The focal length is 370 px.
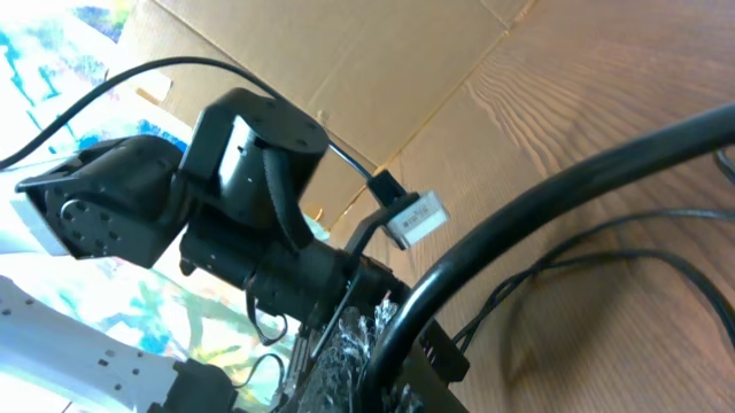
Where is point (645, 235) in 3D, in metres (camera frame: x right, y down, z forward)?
(0.182, 0.020, 0.238)

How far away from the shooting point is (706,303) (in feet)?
0.622

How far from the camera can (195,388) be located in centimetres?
39.1

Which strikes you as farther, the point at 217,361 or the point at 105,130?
the point at 217,361

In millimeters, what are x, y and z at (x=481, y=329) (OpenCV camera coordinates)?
(97, 104, 307)

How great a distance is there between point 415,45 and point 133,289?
1.032 metres

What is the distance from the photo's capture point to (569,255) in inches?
10.99

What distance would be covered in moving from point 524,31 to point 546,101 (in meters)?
0.273

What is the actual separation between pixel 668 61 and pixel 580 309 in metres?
0.234

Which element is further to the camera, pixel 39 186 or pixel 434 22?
pixel 434 22

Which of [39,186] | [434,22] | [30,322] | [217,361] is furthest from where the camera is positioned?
[217,361]

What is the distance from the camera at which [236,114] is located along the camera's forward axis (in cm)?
19.6

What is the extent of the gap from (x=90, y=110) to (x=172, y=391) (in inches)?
28.86

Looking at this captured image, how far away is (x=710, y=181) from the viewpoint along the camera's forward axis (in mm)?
225

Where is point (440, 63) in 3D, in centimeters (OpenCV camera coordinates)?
(15.6, -28.7, 75.7)

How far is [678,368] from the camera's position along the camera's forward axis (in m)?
0.183

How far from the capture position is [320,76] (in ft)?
2.571

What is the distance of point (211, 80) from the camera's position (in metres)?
0.792

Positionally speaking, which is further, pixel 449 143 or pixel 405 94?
pixel 405 94

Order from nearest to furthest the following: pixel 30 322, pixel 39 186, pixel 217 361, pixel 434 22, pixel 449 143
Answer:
pixel 39 186 → pixel 30 322 → pixel 449 143 → pixel 434 22 → pixel 217 361

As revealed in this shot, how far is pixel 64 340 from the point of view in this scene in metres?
0.341

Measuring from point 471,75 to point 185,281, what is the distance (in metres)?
0.937

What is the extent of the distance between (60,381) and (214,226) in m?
0.241
